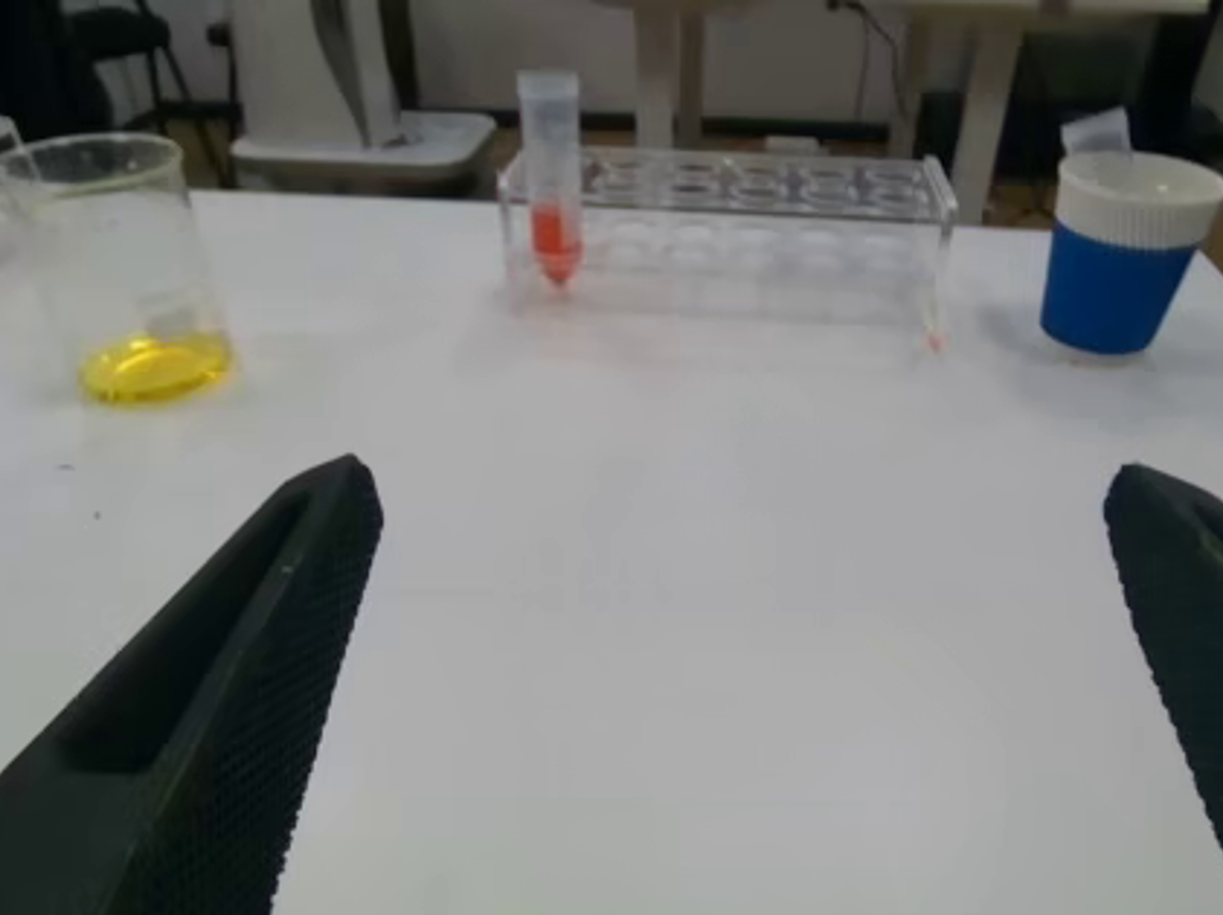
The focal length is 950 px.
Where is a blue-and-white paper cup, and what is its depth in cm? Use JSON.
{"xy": [1140, 201], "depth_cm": 43.6}
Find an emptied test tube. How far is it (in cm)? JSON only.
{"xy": [547, 88], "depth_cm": 47.4}
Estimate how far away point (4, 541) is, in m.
0.38
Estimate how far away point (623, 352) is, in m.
0.51
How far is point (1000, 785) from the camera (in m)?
0.29
